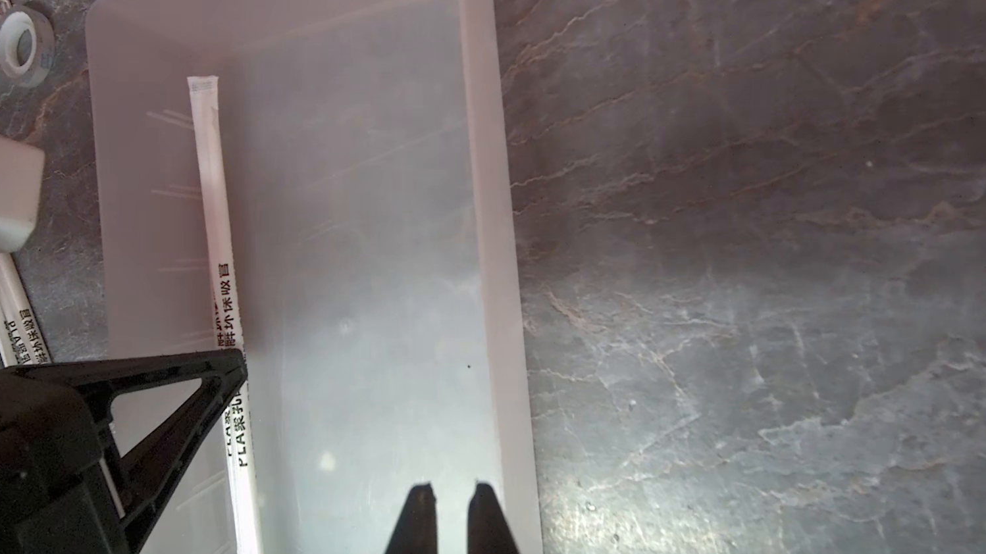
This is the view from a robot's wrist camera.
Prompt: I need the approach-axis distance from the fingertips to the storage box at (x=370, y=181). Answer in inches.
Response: Around 5.6 inches to go.

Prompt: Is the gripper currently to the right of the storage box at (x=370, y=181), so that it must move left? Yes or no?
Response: Yes

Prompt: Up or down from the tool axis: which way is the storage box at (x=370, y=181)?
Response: Shift up.

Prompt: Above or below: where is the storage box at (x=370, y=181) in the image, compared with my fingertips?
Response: The storage box at (x=370, y=181) appears above the fingertips in the image.

